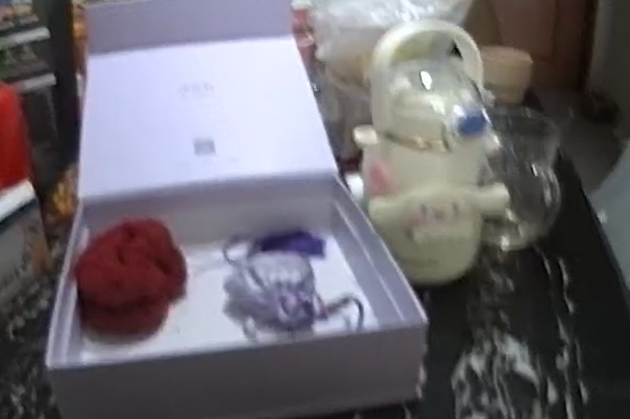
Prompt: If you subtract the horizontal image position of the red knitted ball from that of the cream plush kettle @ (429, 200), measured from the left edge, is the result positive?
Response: yes

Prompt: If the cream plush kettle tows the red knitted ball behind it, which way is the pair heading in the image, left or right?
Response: right

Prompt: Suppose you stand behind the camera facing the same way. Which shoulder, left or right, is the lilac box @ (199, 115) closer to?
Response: left

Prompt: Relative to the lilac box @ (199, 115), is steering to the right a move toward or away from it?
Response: away from

